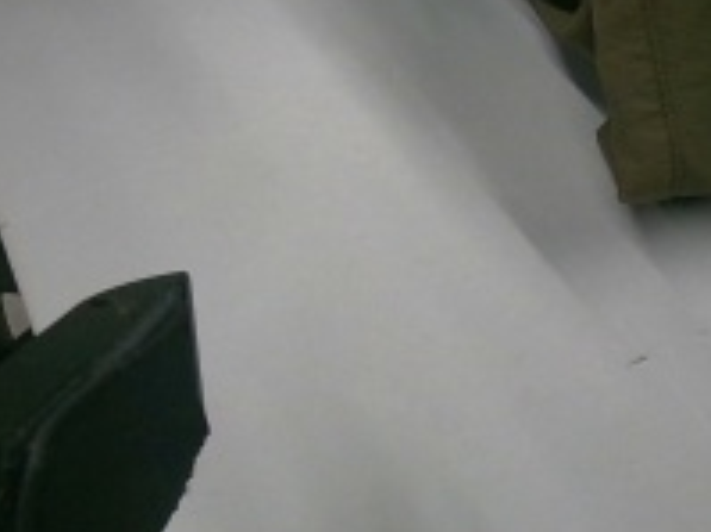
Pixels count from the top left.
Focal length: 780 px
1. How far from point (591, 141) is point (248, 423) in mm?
121 mm.
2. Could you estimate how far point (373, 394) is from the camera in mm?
176 mm.
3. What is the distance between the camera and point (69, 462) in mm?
67 mm.
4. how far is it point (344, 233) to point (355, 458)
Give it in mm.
62 mm.
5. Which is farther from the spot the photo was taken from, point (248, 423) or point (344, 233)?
Point (344, 233).
